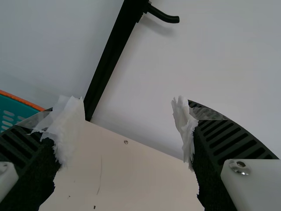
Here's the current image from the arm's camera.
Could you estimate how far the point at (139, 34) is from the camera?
Close to 43.2 cm.
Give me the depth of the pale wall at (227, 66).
The depth is 46.5 cm.
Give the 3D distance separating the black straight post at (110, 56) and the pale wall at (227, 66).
I get 31.6 cm.
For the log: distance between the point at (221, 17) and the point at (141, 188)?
Just about 47.6 cm.
